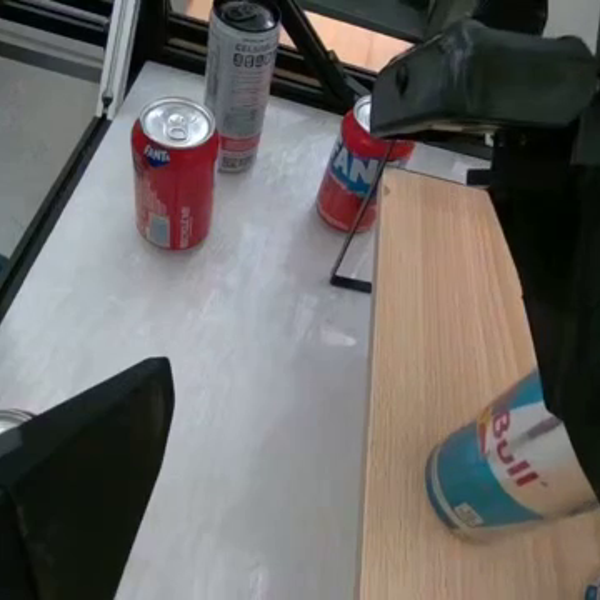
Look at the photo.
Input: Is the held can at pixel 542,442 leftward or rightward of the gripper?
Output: right
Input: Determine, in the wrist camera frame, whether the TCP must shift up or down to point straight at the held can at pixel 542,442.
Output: down
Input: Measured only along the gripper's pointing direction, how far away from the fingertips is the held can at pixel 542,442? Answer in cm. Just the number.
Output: 6.4
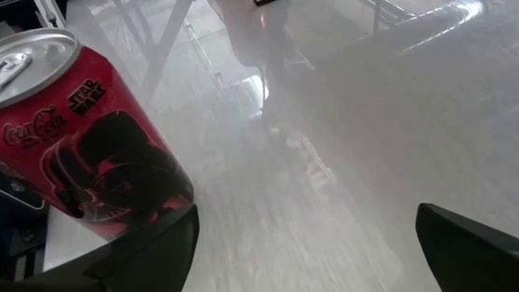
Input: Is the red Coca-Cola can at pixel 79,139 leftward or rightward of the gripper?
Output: left
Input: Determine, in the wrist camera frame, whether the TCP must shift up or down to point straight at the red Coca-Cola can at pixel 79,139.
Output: up
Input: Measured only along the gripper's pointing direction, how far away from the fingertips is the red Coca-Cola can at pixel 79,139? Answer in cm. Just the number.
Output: 2.1
